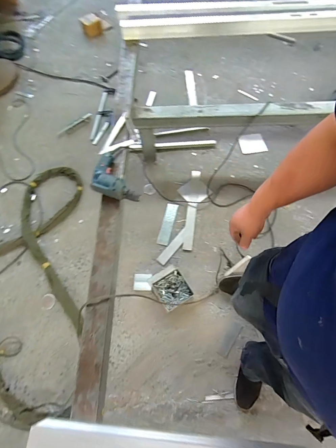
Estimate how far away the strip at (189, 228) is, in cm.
144.4
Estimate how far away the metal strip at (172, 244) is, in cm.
143.6
